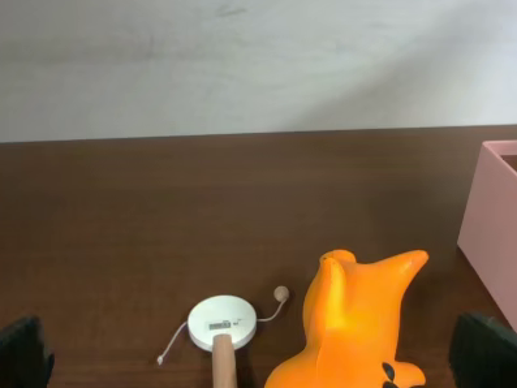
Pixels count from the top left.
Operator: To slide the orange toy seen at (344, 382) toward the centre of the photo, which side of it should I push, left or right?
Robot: Right
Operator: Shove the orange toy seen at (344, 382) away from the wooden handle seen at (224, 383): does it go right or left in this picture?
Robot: Right
